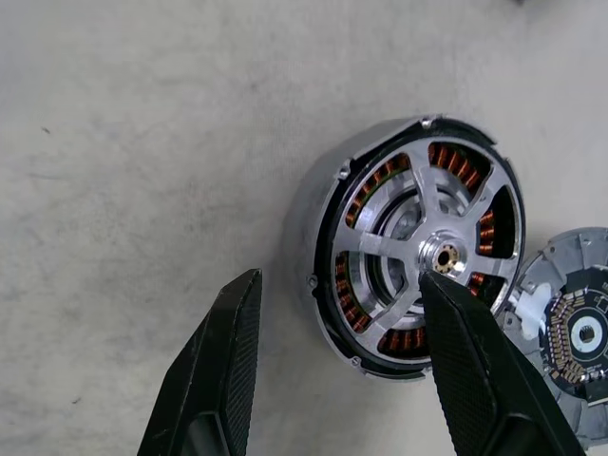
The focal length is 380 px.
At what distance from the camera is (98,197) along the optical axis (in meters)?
0.109

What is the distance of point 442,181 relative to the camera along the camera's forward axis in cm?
12.5

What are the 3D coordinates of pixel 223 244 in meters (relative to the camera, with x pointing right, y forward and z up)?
(-0.025, 0.125, -0.006)

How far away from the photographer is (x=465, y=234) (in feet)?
0.412

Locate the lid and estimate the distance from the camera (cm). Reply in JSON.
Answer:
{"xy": [581, 333], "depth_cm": 15.3}

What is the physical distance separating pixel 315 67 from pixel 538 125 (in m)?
0.121

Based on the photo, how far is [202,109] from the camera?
0.393 ft

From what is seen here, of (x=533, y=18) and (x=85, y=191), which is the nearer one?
(x=85, y=191)

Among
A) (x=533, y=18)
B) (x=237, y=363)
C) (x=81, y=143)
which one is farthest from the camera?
(x=533, y=18)

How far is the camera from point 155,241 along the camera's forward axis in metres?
0.116

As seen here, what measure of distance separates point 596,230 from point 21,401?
0.206 m

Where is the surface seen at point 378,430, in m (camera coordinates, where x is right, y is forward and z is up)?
(0.033, 0.154, -0.084)

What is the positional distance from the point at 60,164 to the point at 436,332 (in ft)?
0.364

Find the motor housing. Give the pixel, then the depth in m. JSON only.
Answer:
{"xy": [328, 222], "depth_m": 0.117}

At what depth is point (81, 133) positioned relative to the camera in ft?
0.348

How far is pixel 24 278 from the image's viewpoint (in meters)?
0.102

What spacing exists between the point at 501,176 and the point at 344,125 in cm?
5.8

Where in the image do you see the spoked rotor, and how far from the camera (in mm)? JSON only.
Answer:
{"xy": [418, 248], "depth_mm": 120}

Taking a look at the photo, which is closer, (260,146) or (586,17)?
(260,146)

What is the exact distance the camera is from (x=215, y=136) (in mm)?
122
